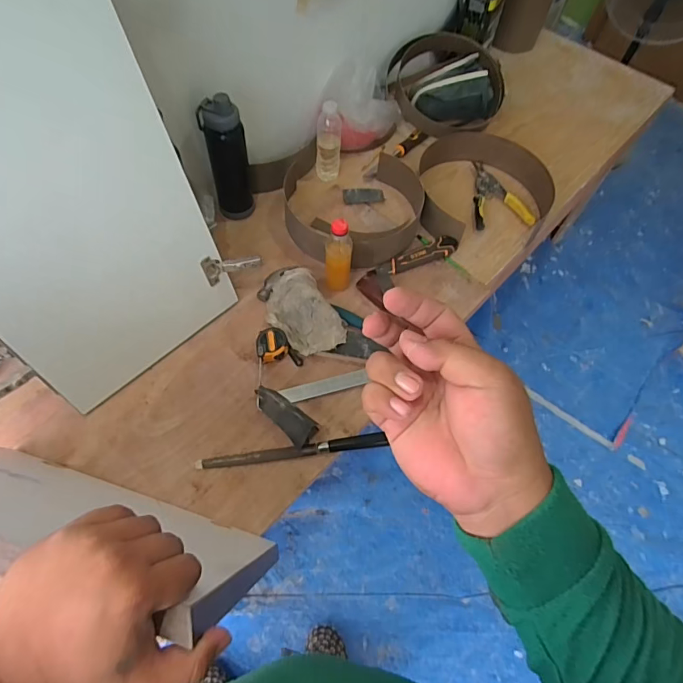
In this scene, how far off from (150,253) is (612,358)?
155.8 centimetres

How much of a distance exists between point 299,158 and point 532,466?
0.97m

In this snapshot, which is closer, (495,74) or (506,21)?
(495,74)

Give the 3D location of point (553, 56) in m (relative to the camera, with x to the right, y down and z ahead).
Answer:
(0.692, -0.931, 1.464)

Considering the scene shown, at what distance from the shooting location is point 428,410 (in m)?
0.28

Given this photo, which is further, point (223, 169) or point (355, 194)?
point (355, 194)

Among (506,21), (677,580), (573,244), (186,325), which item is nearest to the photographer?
(186,325)

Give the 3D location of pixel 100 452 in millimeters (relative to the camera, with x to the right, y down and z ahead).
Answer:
(-401, 185, 748)

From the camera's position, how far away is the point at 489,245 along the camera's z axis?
104.5 cm

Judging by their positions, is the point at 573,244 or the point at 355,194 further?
the point at 573,244

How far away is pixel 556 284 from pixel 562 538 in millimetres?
1726

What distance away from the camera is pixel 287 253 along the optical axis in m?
0.98

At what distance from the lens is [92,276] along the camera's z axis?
0.70m

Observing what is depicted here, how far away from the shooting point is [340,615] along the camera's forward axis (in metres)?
1.19

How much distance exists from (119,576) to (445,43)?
146.0cm

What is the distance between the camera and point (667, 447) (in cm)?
144.9

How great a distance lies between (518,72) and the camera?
1407 millimetres

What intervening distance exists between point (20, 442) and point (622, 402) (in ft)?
5.52

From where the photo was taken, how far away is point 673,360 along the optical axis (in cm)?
163.4

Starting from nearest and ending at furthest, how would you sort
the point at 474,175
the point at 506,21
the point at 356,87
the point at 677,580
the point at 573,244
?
the point at 356,87 → the point at 474,175 → the point at 677,580 → the point at 506,21 → the point at 573,244

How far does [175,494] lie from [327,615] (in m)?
0.70

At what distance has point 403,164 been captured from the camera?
108.2 centimetres

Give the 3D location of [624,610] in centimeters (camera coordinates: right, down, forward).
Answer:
(15.6, 14.9, 24.8)
